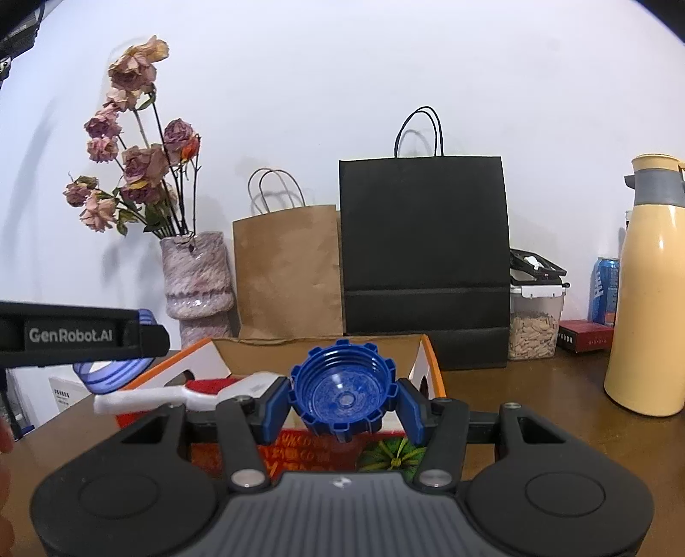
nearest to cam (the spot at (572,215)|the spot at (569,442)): the spot at (569,442)
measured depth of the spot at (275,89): 51.9 centimetres
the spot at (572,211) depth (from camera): 49.2 centimetres
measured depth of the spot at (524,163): 48.8 centimetres
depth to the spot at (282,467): 23.3 centimetres
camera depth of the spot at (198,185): 58.4 centimetres
